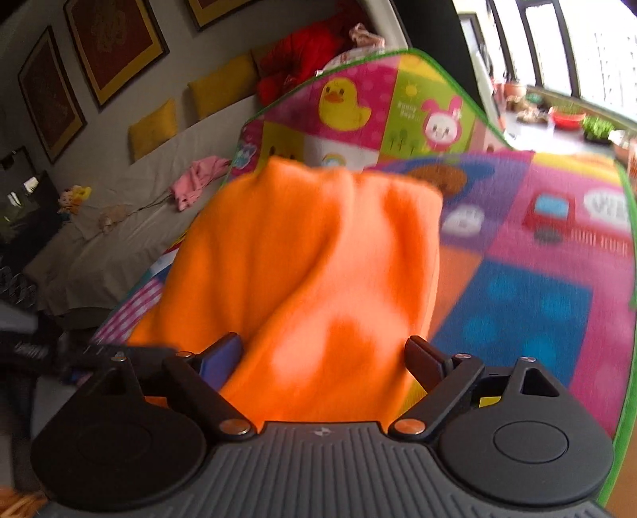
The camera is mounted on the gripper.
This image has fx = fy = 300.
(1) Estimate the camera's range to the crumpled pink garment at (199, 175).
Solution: 41.7in.
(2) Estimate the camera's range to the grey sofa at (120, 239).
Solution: 45.6in.
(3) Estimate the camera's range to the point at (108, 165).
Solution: 63.7in.
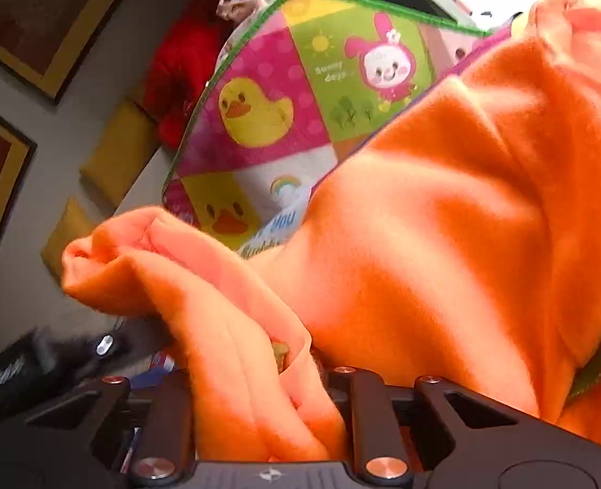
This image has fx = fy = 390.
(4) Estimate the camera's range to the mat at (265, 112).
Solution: 22.6in.
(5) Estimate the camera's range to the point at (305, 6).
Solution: 19.8in.
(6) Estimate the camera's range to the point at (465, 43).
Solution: 19.2in.
